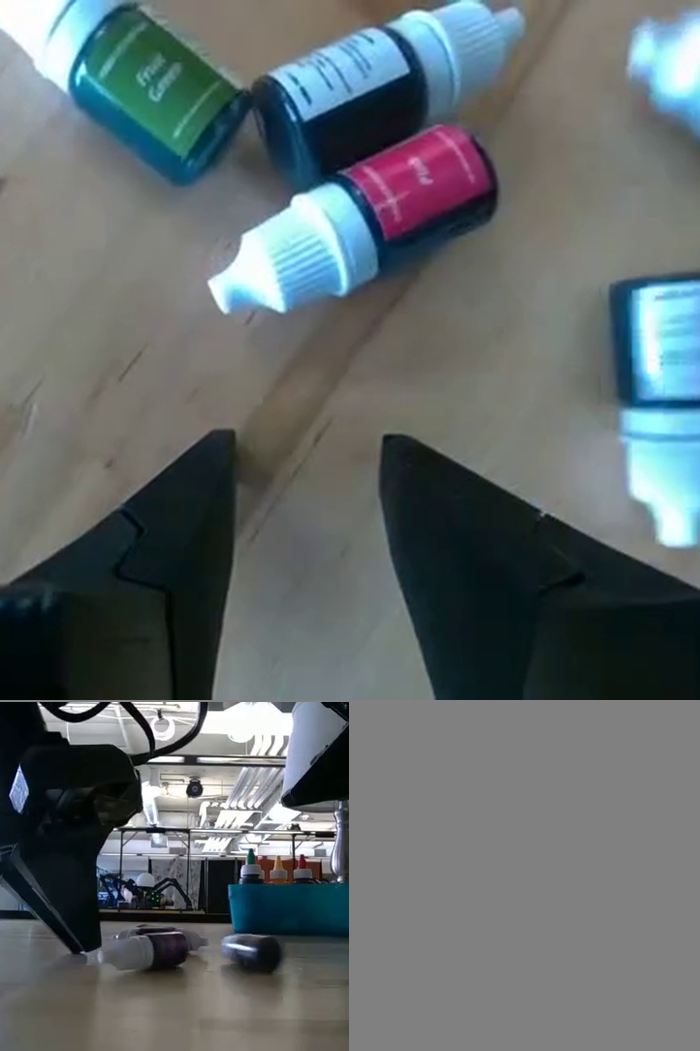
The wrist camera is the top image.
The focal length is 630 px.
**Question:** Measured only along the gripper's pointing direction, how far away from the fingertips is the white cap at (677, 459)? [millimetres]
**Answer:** 6 millimetres

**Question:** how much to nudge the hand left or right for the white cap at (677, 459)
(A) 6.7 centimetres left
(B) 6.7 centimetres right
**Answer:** (B)

